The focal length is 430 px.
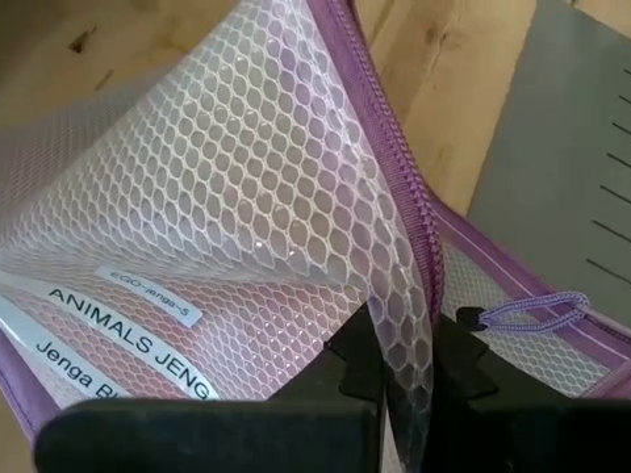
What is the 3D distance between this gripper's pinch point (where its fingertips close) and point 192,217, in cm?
6.6

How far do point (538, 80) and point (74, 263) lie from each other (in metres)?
0.342

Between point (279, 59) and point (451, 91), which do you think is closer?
point (279, 59)

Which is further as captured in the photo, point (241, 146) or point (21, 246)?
point (21, 246)

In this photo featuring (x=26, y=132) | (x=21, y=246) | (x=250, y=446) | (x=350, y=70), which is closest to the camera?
(x=250, y=446)

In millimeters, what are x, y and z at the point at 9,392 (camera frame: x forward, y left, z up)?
(200, 136, -70)

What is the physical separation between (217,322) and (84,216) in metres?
0.065

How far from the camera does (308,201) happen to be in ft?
0.366

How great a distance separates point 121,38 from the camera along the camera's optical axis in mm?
280

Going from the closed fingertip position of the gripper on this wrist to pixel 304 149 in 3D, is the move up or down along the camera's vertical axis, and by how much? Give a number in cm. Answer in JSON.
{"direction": "up", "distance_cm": 4.4}

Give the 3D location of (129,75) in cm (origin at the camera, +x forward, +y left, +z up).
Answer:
(27.2, 11.4, 9.9)

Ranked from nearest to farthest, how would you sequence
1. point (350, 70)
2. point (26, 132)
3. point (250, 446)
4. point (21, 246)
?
point (250, 446) < point (350, 70) < point (21, 246) < point (26, 132)

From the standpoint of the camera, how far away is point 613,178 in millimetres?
308

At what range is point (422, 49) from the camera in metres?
0.319

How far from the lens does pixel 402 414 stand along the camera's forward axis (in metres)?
0.078

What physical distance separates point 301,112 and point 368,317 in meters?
0.060

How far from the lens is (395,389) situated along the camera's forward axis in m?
0.078

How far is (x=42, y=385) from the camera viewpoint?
199 millimetres

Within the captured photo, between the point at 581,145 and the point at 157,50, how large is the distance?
312 mm

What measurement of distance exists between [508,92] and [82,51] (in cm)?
29.5

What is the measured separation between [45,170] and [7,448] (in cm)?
13.3

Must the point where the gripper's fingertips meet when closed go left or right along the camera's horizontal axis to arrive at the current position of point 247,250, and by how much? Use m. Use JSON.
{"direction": "left", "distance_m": 0.038}

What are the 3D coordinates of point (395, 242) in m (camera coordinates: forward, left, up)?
(0.091, -0.017, -0.001)

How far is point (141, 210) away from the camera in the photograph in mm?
144

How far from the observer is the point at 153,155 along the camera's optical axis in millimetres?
144

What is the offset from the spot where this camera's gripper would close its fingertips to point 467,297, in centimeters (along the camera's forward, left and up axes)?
(14.0, -7.2, -1.6)

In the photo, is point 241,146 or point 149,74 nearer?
point 241,146
